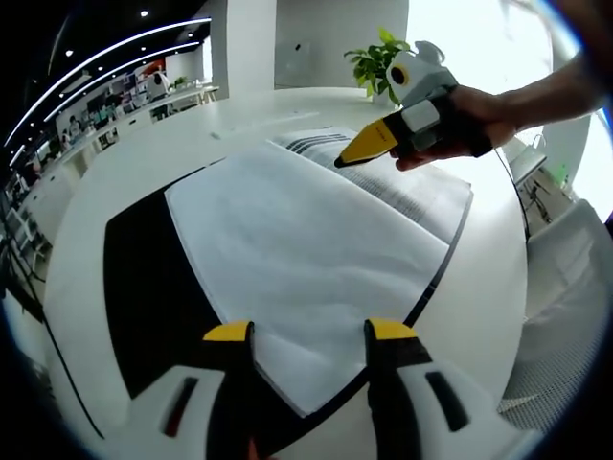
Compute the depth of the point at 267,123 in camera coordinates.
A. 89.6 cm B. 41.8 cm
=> B. 41.8 cm
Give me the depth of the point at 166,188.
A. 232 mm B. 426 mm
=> A. 232 mm
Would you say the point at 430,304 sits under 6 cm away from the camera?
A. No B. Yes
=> A. No
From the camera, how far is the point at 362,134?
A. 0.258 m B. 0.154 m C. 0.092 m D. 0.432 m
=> B. 0.154 m
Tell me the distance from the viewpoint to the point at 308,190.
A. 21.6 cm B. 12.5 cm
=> A. 21.6 cm
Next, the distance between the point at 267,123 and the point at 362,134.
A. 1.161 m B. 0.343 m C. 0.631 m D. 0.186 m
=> B. 0.343 m
